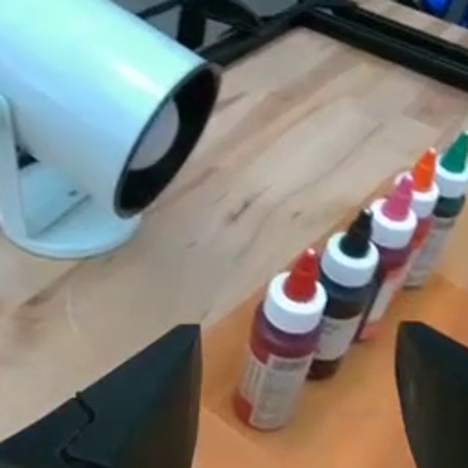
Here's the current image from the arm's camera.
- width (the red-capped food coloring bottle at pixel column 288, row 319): 0.03 m
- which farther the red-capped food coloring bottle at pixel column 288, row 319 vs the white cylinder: the white cylinder
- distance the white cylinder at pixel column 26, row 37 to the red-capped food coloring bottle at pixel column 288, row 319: 0.21 m
